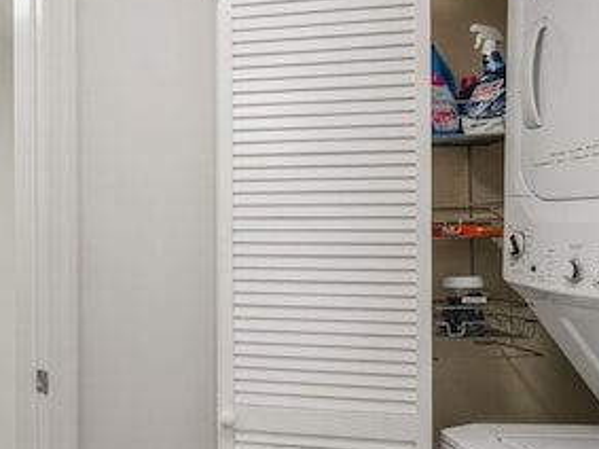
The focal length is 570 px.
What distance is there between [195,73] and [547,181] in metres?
0.89

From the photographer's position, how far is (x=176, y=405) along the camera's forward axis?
1.52m

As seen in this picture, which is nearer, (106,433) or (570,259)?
(570,259)

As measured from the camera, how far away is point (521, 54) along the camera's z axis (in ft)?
4.46

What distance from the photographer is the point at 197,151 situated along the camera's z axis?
5.16ft

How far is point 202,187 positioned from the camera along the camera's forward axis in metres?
1.57

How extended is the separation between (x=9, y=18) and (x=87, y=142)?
150cm

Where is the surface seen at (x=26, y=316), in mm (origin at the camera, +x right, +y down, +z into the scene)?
(-719, 242, 1361)

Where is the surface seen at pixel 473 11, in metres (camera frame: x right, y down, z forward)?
(0.44, -0.58, 1.76)

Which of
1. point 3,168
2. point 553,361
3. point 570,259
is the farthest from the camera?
point 3,168

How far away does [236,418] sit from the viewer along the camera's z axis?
4.34ft

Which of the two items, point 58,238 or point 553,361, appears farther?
point 553,361

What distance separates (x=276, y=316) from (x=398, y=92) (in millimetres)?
568

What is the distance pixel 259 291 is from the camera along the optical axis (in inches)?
52.9

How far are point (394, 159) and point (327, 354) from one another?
0.46 m

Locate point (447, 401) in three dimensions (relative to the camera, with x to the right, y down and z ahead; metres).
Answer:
(0.38, 0.49, 1.70)

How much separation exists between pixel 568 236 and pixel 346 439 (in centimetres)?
61

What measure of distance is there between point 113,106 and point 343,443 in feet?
3.42

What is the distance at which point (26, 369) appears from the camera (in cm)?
136

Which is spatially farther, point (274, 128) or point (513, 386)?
point (513, 386)

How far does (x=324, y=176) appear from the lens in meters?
1.34

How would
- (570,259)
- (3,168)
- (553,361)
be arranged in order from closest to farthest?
(570,259) → (553,361) → (3,168)

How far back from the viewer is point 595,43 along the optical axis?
45.9 inches
